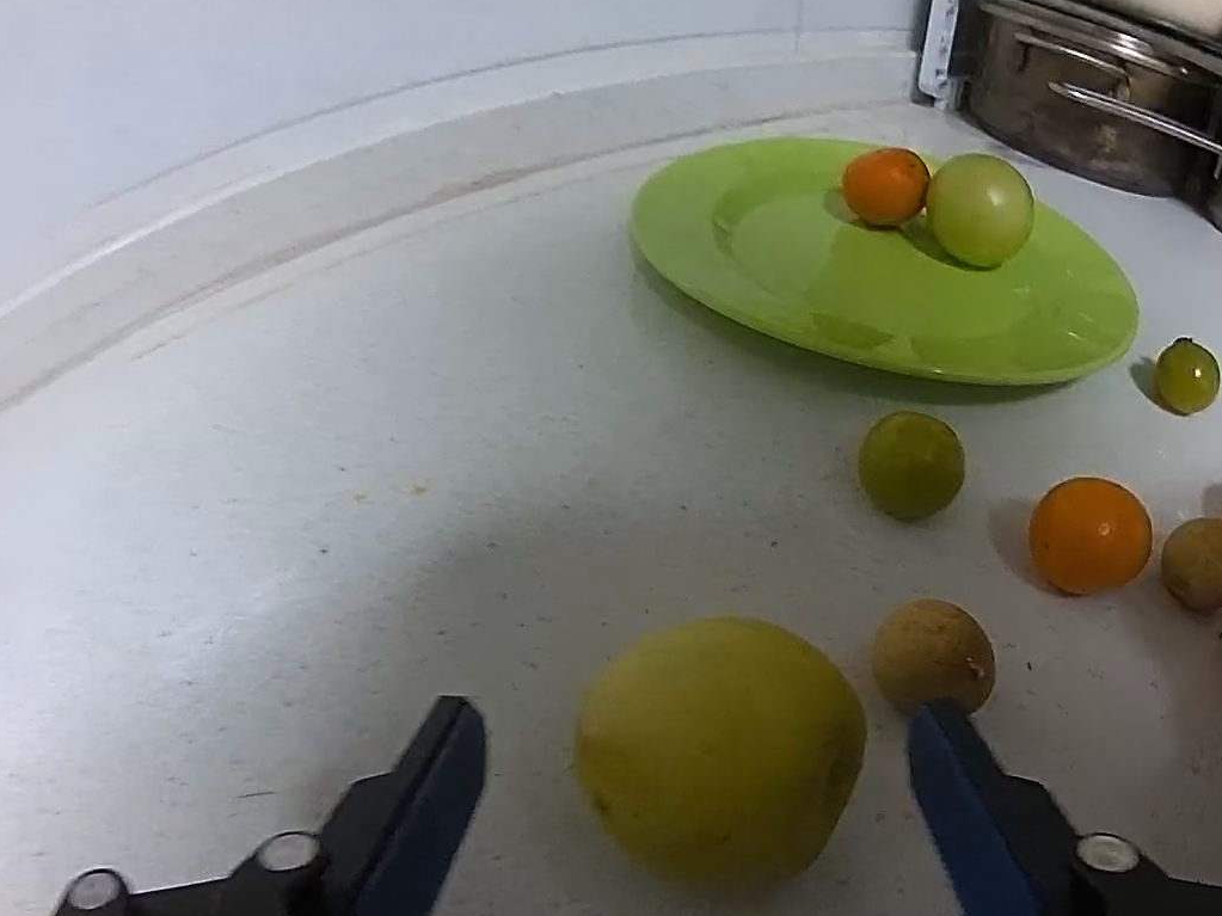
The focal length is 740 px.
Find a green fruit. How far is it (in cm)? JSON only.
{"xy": [914, 453], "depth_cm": 18.8}
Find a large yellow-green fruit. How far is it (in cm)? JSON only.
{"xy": [720, 738], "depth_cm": 10.9}
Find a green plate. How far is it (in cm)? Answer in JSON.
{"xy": [748, 226], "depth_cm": 30.8}
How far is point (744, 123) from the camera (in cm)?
43.4
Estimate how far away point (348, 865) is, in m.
0.068
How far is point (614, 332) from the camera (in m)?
0.257
